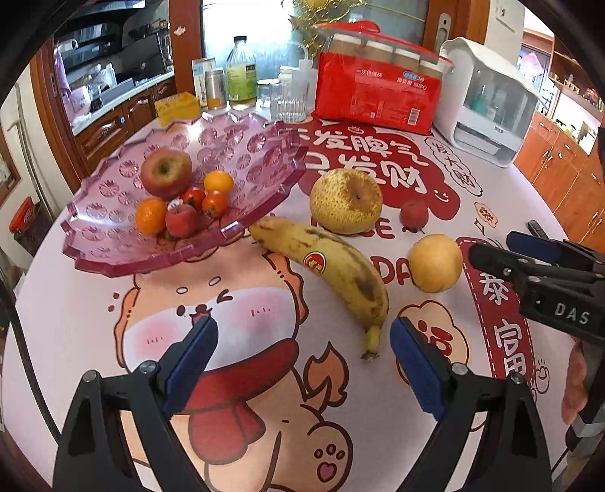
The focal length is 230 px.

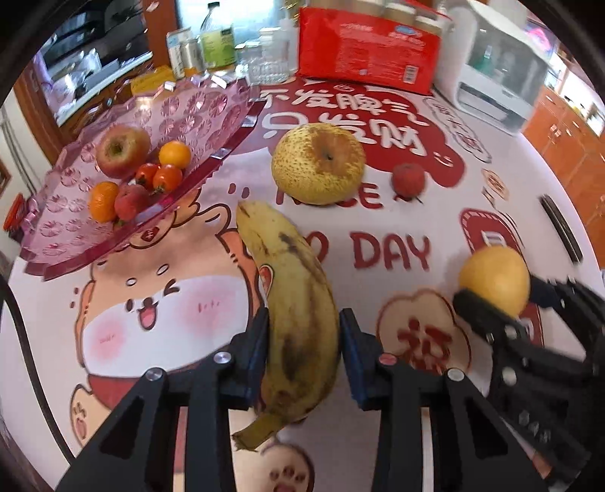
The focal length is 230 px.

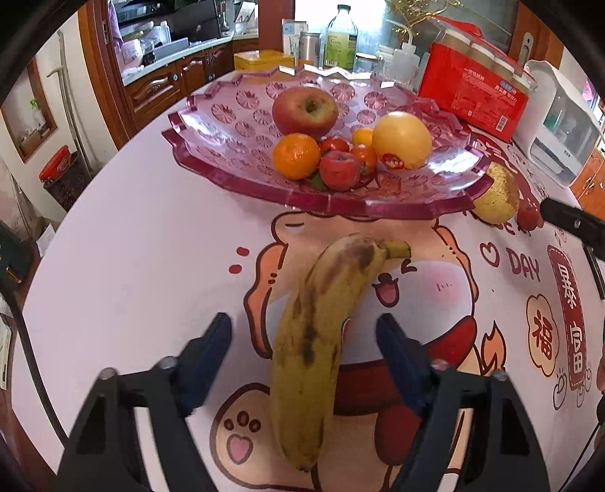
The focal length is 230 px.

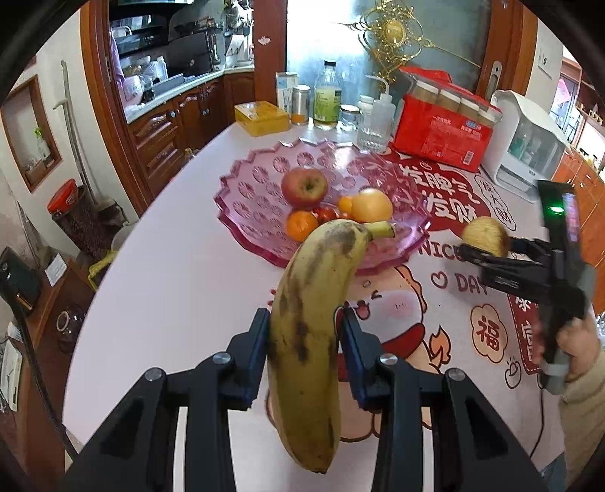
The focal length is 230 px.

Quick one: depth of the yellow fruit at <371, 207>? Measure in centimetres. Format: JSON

{"estimate_cm": 27.3}

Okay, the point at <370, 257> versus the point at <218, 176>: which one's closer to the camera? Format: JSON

{"estimate": "point at <370, 257>"}

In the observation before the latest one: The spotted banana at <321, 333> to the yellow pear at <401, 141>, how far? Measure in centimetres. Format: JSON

{"estimate_cm": 15.6}

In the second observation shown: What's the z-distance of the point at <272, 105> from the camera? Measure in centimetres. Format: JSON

{"estimate_cm": 27.9}

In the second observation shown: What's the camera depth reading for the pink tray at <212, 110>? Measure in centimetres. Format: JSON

{"estimate_cm": 20.3}

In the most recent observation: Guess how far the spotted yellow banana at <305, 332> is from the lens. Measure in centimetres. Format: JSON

{"estimate_cm": 9.1}

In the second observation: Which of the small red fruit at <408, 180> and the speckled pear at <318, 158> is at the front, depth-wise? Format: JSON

{"estimate": "speckled pear"}

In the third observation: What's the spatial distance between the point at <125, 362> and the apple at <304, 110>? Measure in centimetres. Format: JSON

{"estimate_cm": 25.0}

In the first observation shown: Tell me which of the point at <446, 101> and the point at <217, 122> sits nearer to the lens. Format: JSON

{"estimate": "point at <217, 122>"}

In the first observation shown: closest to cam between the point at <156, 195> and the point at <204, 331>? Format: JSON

{"estimate": "point at <204, 331>"}

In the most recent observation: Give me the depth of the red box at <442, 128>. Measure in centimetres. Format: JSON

{"estimate_cm": 41.2}

